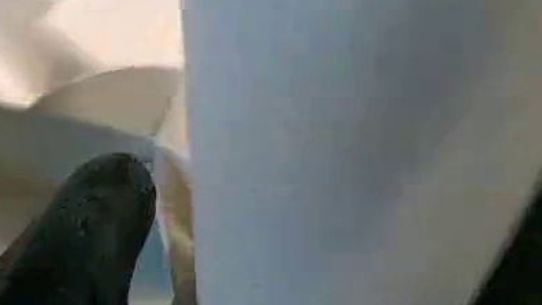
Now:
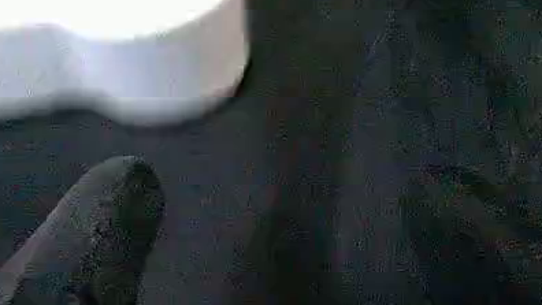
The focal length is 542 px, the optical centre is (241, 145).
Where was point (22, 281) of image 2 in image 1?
on the gripper
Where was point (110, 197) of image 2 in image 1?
on the gripper
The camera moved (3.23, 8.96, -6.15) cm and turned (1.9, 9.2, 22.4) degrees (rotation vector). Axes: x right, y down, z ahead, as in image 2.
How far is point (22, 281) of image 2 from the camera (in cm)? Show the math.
Match in image 1: it moves with the camera, so can't triangulate
Depth by eye ~ 7.2 cm
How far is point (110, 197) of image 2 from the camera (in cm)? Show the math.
Match in image 1: it moves with the camera, so can't triangulate
Depth by eye ~ 8.7 cm
